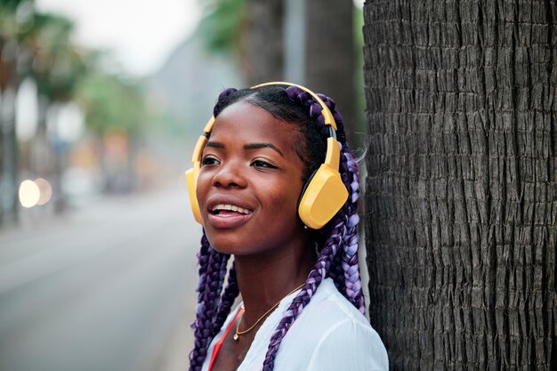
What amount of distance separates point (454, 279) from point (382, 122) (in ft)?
1.67

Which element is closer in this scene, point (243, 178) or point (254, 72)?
point (243, 178)

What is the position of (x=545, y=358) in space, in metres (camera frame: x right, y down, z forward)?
(0.72, 0.47, 2.07)

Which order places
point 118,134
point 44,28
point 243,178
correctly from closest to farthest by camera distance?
1. point 243,178
2. point 44,28
3. point 118,134

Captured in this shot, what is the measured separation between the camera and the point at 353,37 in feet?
28.7

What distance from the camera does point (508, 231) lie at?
2076 millimetres

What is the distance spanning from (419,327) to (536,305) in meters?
0.33

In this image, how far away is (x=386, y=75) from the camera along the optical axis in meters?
2.26

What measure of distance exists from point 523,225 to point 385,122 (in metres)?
0.50

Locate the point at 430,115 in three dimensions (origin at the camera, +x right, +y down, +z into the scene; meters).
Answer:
(0.43, -0.20, 2.16)

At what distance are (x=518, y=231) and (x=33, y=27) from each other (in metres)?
31.6

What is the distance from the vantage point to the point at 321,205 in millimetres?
2043

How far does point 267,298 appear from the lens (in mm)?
2168

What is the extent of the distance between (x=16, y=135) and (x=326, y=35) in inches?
1038

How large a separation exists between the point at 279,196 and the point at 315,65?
644 centimetres

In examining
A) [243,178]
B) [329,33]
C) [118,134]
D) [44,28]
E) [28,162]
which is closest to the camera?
[243,178]

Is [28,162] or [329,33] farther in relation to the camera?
[28,162]

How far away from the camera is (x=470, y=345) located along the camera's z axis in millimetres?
2092

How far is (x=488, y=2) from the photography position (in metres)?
2.09

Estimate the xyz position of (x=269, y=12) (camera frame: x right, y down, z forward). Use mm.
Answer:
(-137, -2529, 11203)

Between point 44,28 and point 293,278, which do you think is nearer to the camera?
point 293,278

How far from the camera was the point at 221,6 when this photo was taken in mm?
17750

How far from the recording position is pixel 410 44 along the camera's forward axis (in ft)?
7.21
